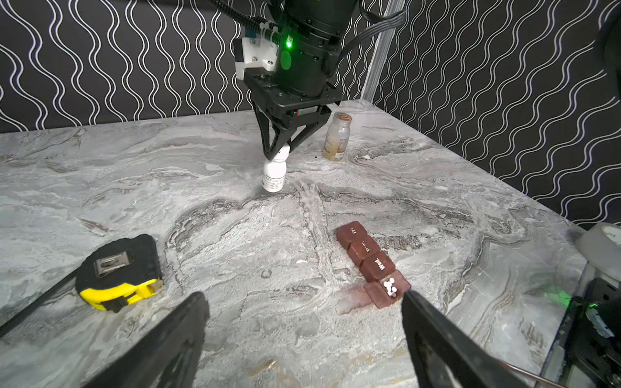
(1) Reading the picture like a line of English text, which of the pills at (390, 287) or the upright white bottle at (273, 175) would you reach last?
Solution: The pills
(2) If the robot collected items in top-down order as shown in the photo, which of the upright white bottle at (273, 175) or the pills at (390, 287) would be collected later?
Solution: The pills
